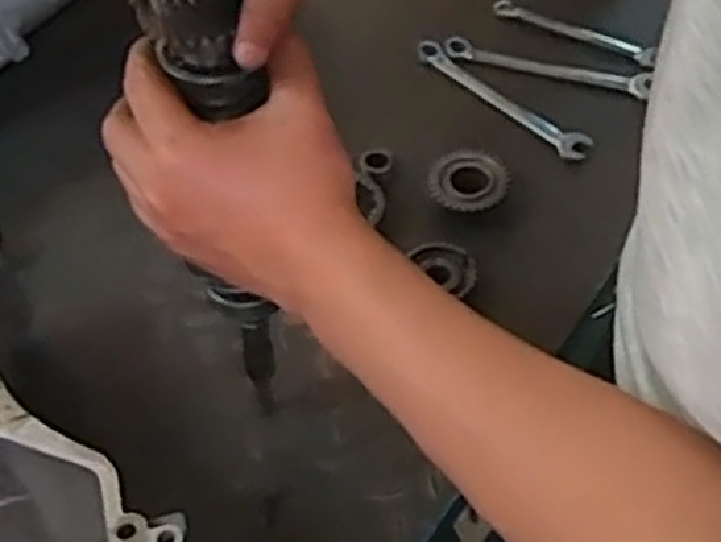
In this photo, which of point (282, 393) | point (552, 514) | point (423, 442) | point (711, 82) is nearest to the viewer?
point (711, 82)

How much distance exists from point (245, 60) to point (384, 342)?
13.7cm

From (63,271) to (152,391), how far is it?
142 millimetres

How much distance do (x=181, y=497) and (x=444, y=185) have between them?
307mm

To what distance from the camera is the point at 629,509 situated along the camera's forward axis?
32.7 cm

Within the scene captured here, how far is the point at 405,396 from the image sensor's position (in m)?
0.394

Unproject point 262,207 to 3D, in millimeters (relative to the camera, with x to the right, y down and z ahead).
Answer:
(-41, -27, 419)

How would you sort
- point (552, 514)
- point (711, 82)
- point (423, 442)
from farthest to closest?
point (423, 442) > point (552, 514) > point (711, 82)

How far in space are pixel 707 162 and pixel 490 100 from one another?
560 millimetres

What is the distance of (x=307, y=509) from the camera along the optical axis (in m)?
0.630

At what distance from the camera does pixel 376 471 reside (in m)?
0.641

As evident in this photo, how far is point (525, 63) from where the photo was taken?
2.872ft

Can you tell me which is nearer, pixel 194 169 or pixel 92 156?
pixel 194 169

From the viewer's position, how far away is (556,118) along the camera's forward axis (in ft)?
2.713

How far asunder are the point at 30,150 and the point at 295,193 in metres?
0.505

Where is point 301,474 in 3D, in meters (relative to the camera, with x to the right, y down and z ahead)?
(-0.039, 0.134, 0.647)

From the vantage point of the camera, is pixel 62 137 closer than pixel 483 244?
No

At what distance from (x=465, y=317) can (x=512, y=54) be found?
54.4cm

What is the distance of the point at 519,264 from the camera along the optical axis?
730 millimetres

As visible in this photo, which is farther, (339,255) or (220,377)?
(220,377)

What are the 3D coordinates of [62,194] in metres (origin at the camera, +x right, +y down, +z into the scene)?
(-0.244, -0.062, 0.823)

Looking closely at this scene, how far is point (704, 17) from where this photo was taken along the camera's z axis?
11.16 inches

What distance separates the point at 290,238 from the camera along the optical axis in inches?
16.51
